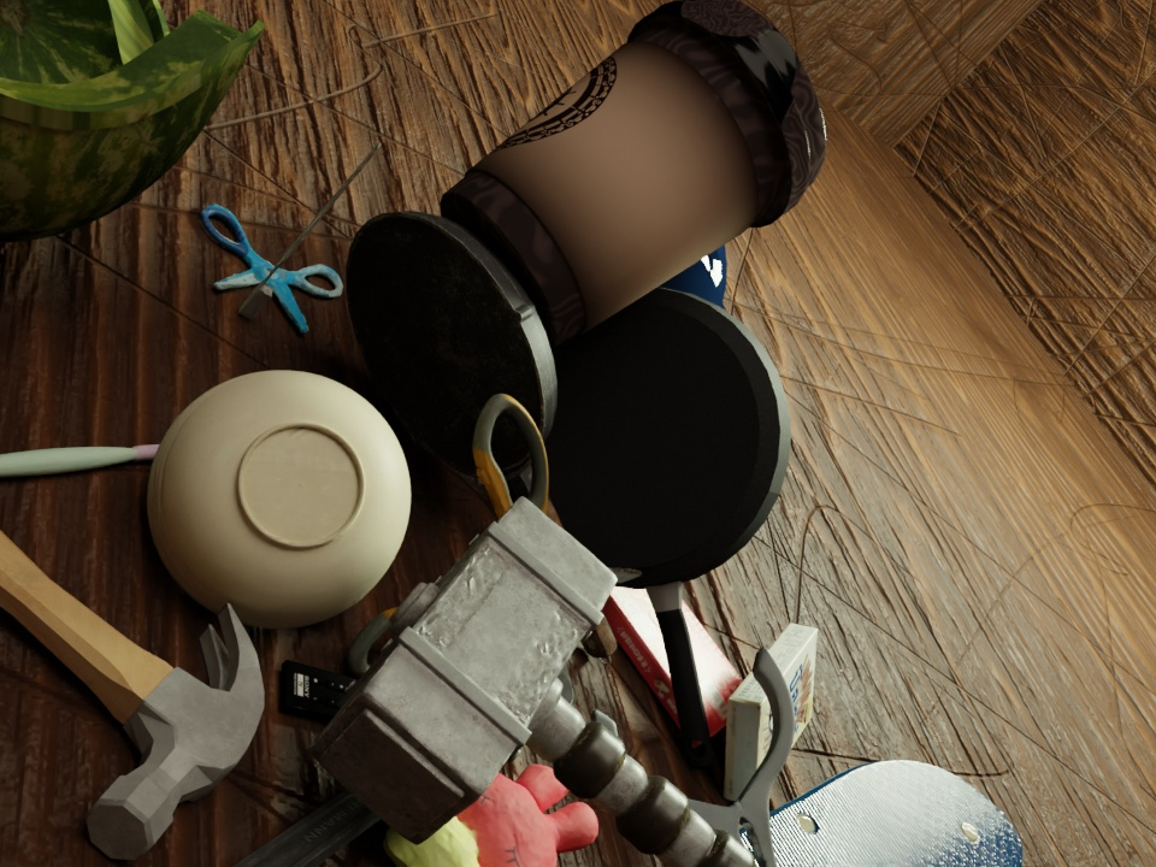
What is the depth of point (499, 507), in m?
0.69
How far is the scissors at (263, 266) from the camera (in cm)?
86.3
